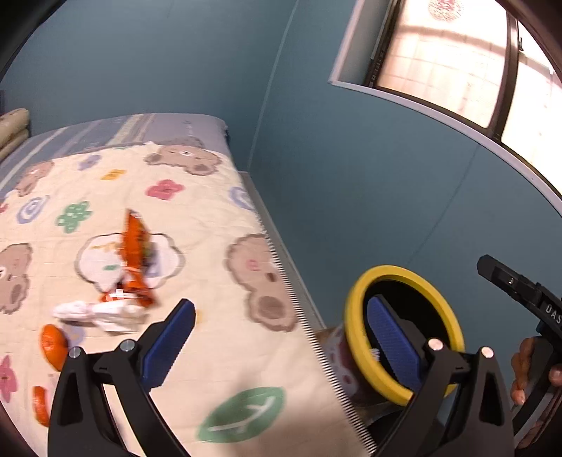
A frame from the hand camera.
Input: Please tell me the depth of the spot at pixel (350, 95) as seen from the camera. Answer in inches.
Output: 25.3 in.
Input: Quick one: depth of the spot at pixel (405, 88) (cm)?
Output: 58.6 cm.
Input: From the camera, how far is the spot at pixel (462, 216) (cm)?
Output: 35.4 cm.
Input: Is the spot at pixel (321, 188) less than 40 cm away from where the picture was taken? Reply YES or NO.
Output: NO.
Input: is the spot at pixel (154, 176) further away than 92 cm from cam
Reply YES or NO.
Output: NO.
